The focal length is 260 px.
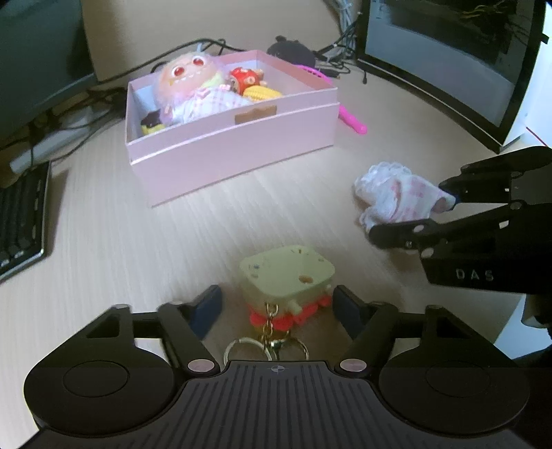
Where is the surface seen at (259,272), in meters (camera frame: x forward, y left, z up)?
(0.134, 0.009, -0.023)

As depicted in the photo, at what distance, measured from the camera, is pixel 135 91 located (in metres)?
0.28

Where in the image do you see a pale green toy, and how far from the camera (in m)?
[286,273], 0.135 m

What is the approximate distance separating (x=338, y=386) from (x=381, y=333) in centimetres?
3.1

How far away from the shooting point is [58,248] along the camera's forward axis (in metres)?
0.18

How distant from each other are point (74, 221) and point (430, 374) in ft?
0.96

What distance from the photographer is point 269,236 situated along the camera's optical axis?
19.4cm

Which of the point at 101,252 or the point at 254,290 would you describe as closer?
the point at 254,290

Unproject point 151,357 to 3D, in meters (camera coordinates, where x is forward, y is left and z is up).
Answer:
(0.060, 0.035, -0.036)

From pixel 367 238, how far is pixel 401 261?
33mm

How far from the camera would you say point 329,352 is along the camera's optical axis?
142 mm

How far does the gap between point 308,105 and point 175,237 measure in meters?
0.17

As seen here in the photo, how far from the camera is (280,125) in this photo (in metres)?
0.22

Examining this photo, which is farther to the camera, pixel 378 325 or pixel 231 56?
pixel 231 56

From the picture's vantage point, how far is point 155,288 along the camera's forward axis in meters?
0.17

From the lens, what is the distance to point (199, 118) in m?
0.18

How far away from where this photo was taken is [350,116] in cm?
29.3

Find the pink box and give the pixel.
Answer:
(235, 152)

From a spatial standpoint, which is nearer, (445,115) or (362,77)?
(445,115)
